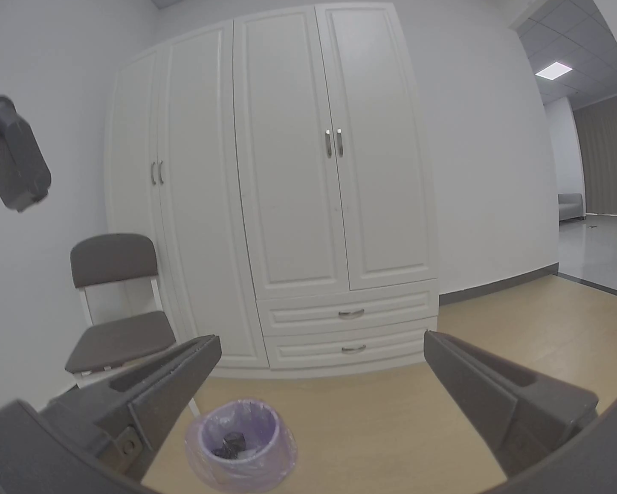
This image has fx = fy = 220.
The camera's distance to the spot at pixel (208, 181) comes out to 0.855m.
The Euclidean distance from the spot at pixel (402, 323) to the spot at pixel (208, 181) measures 1.034m.
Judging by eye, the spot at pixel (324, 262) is 0.886m from the camera.
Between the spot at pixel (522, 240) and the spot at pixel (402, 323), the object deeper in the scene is the spot at pixel (522, 240).
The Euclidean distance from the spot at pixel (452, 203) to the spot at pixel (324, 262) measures 1.079m.
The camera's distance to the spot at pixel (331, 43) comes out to 0.719m.
